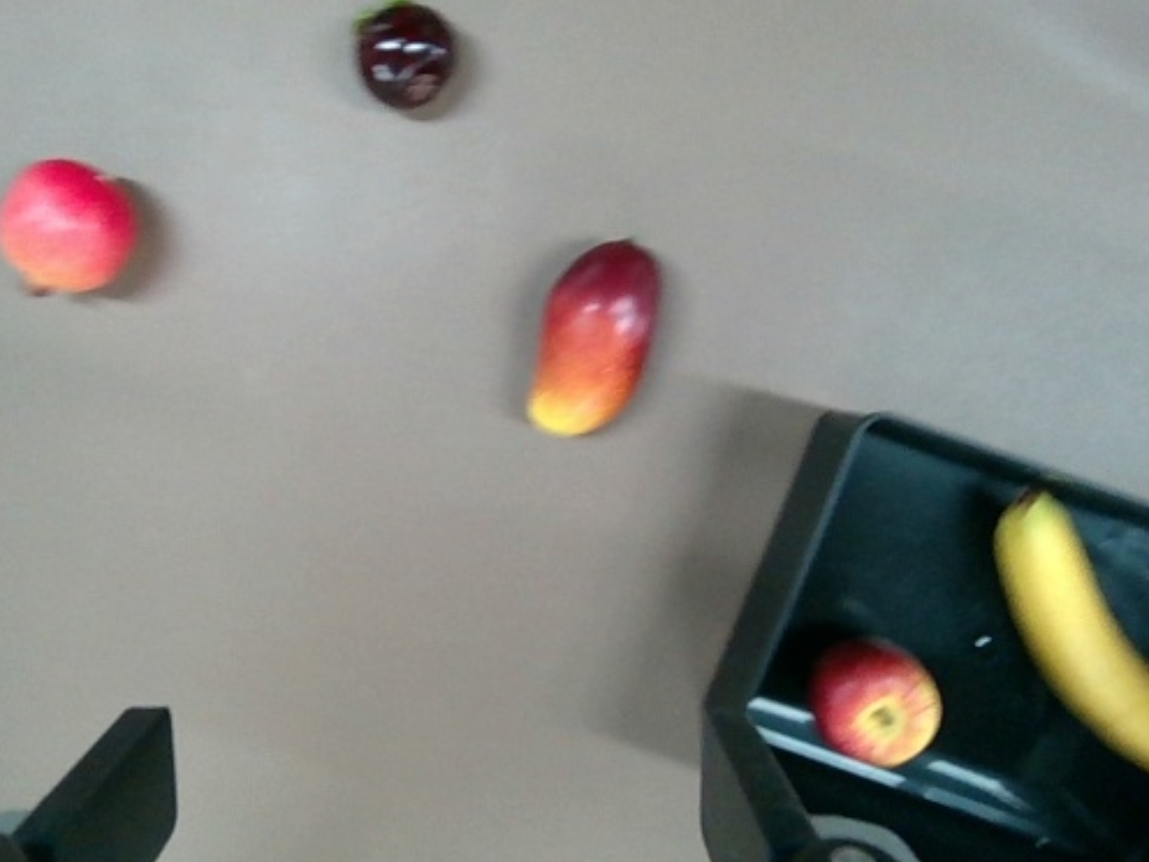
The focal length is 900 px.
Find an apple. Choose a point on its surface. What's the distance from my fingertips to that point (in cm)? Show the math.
Where the fingertips would meet: at (437, 757), depth ≈ 16.4 cm
Apple: at (874, 698), depth ≈ 51.4 cm
Forward = object depth − fingertip depth = 51.4 − 16.4 = 35.0 cm
Right of the fingertips ≈ 23.0 cm
Down from the fingertips ≈ 9.9 cm
Straight-line distance = √(forward² + right² + down²) = √(35.0² + 23.0² + 9.9²) = 43.0 cm
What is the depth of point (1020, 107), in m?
0.533
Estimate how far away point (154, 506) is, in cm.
61.6
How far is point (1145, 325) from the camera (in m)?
0.544
